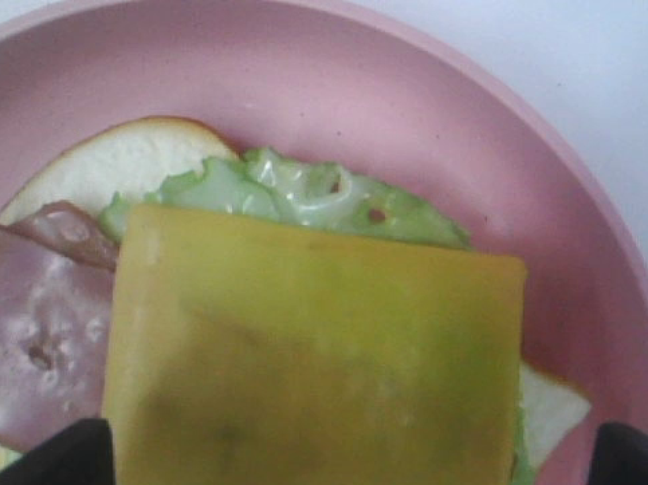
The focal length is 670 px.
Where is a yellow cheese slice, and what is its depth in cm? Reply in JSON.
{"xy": [309, 407], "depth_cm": 13.7}
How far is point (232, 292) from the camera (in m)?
0.14
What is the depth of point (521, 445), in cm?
15.1
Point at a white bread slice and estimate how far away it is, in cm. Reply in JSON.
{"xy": [128, 160], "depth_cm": 14.7}
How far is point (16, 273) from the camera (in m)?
0.14
